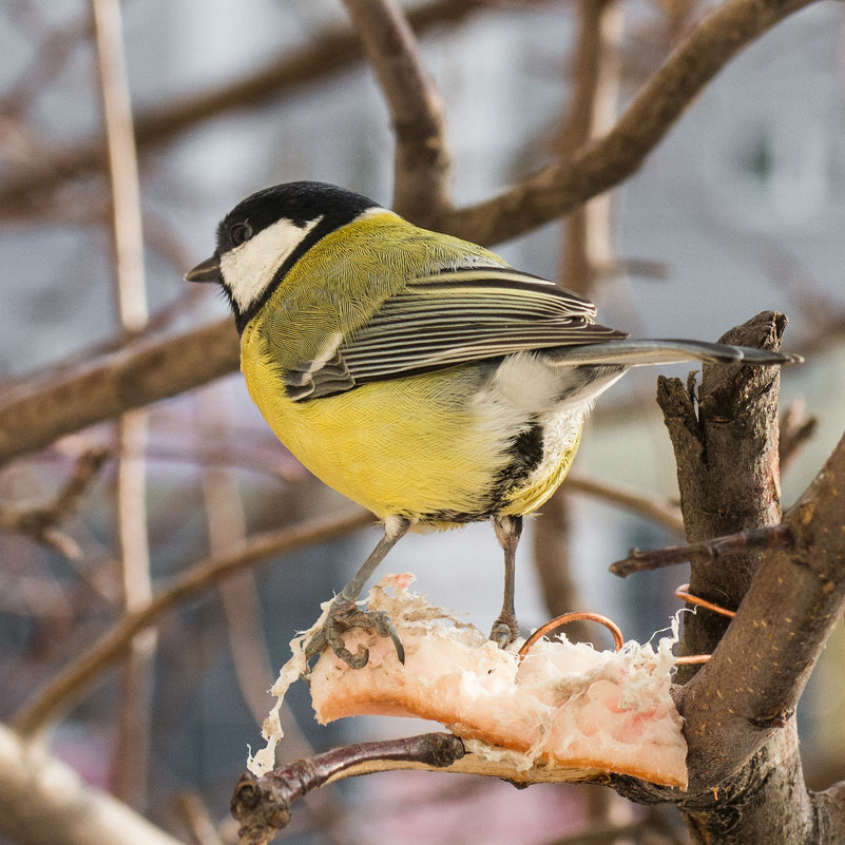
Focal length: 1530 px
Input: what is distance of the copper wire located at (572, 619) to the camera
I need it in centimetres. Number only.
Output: 30.6
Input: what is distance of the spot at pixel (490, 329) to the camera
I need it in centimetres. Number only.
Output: 34.6
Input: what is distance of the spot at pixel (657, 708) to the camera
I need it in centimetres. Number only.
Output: 29.0
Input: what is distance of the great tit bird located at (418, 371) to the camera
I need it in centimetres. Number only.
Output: 35.1
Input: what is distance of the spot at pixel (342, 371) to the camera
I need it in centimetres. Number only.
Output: 36.5
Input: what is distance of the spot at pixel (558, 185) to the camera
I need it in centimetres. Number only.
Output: 42.9
